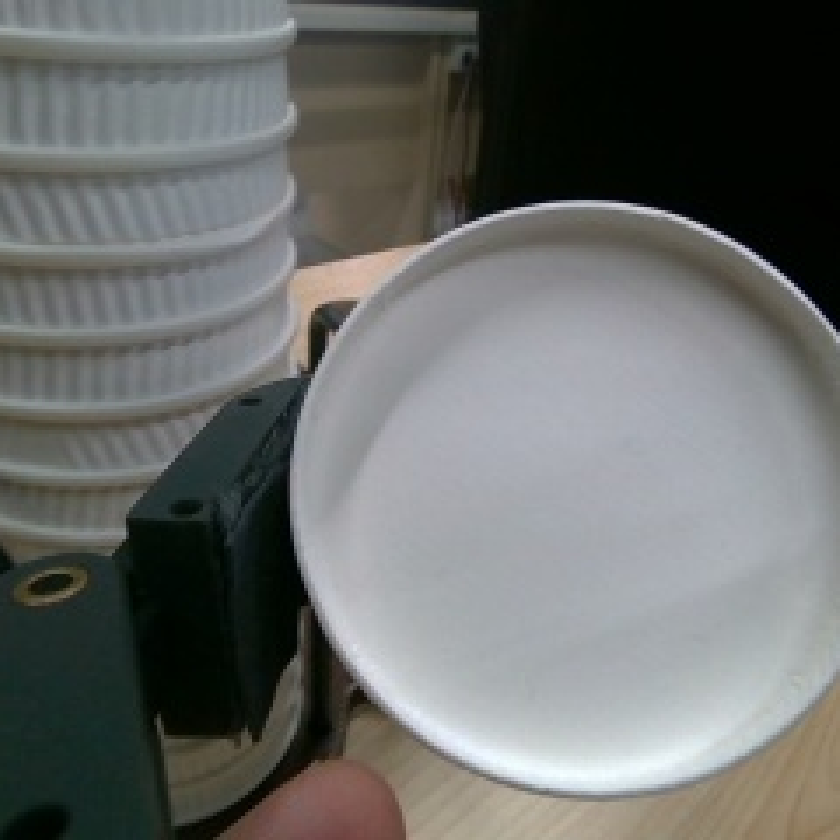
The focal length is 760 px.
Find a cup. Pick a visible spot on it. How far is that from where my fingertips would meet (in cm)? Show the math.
Where the fingertips would meet: pixel (551, 463), depth ≈ 11.2 cm
Cup: pixel (589, 491), depth ≈ 8.7 cm
Forward = object depth - fingertip depth = 8.7 - 11.2 = -2.5 cm
Right of the fingertips ≈ 0.2 cm
Down from the fingertips ≈ 0.2 cm
Total distance = √(forward² + right² + down²) = √((-2.5)² + 0.2² + 0.2²) = 2.5 cm
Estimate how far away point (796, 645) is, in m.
0.082
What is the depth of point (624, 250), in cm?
8.8
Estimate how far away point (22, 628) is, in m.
0.064
